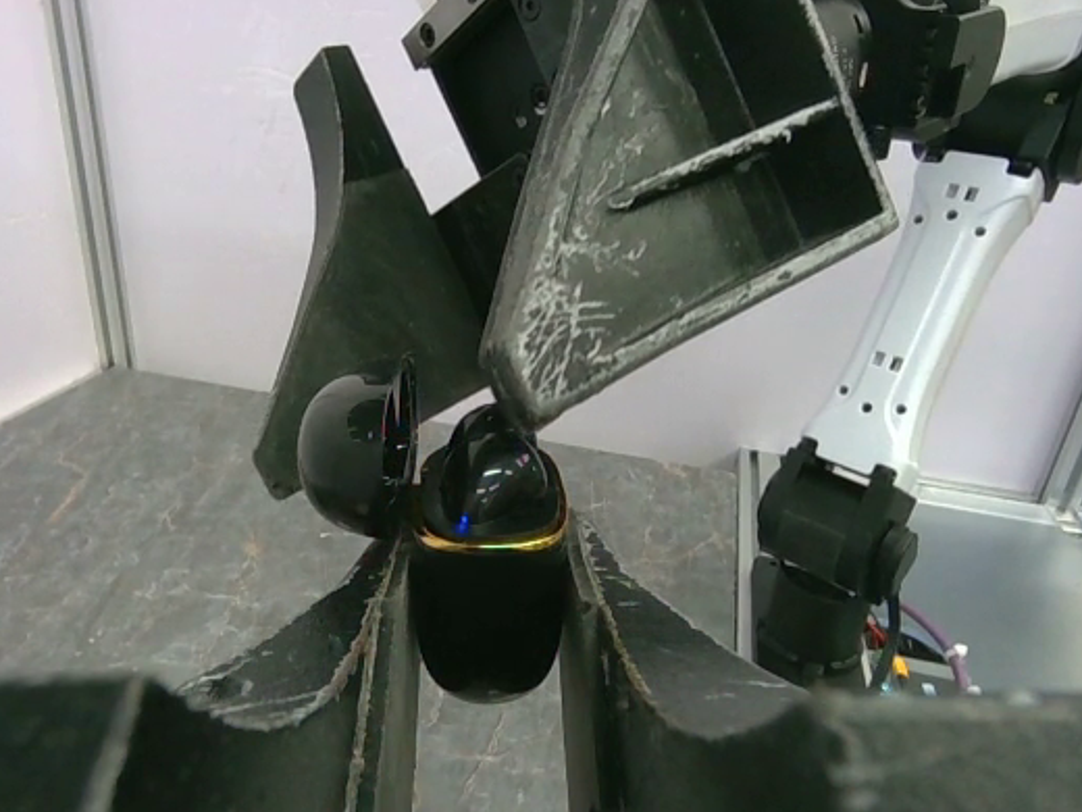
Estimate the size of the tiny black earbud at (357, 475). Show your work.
Actual size: about 2.2 cm
Edge pixels: (357, 375), (357, 531)
Size in pixels = 531 - 375 = 156 px
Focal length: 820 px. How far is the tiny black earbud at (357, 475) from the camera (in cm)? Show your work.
Distance = focal length * actual size / size in pixels = 820 * 2.2 / 156 = 11.6 cm
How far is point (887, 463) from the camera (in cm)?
46.2
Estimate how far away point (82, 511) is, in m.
0.662
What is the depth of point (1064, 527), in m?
0.734
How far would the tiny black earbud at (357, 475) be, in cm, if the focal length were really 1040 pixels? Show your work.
Distance = focal length * actual size / size in pixels = 1040 * 2.2 / 156 = 14.7 cm
